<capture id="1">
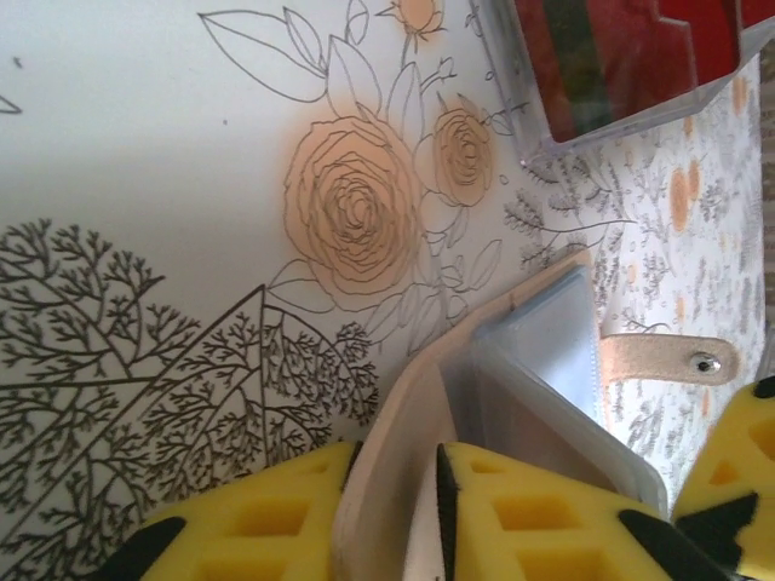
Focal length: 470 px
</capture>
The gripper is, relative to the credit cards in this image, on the left.
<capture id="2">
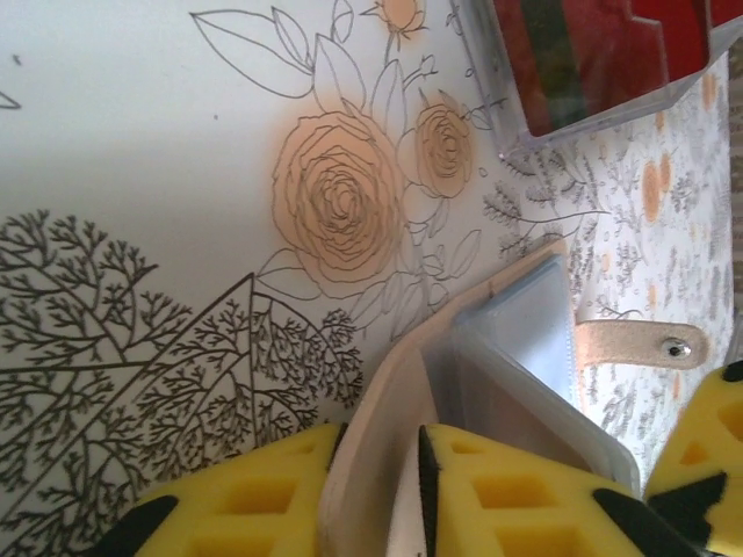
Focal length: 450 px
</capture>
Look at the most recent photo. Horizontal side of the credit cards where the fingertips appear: left
